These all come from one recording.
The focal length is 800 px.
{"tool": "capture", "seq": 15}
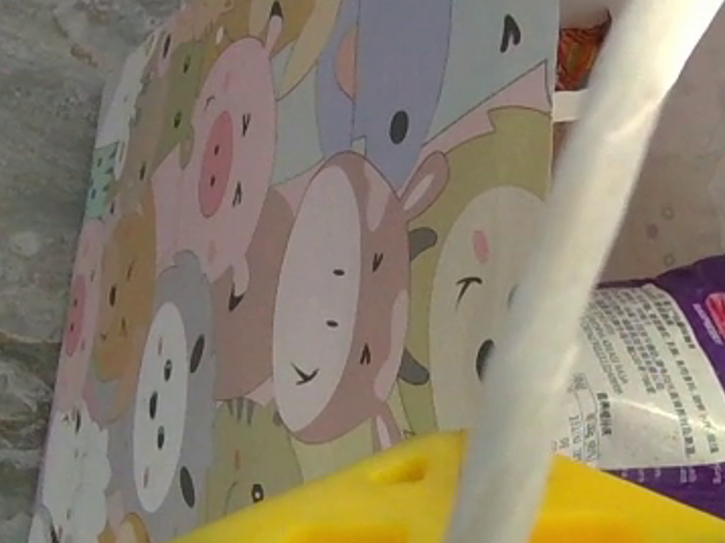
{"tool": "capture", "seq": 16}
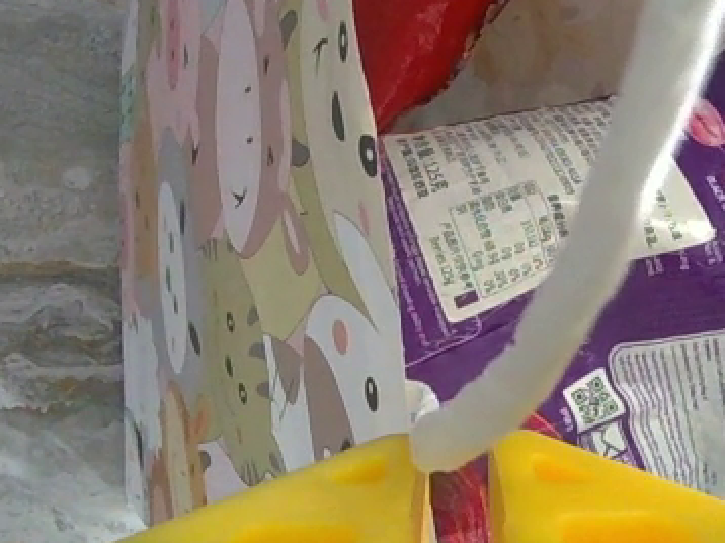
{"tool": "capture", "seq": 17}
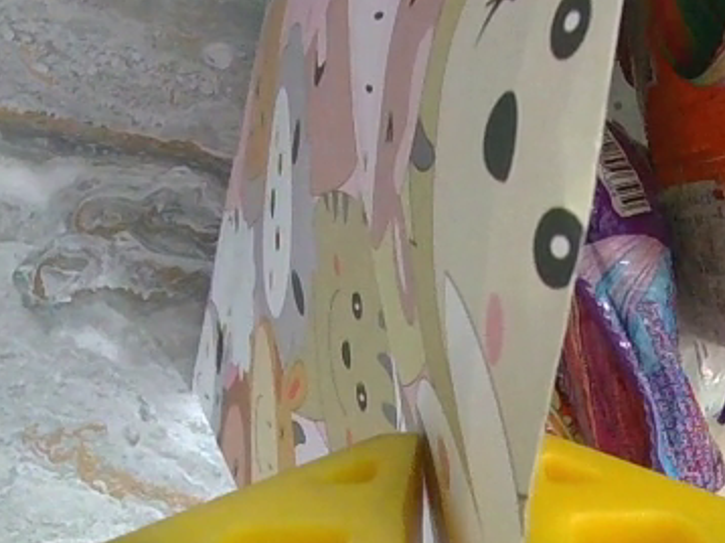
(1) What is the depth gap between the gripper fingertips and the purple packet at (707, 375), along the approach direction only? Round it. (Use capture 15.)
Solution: about 7 cm
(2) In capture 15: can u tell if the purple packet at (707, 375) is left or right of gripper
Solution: right
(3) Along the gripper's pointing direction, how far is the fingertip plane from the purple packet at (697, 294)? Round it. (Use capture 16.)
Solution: about 7 cm
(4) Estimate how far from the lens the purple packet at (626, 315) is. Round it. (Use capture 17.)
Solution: about 16 cm
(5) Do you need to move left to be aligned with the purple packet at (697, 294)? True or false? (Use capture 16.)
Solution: false
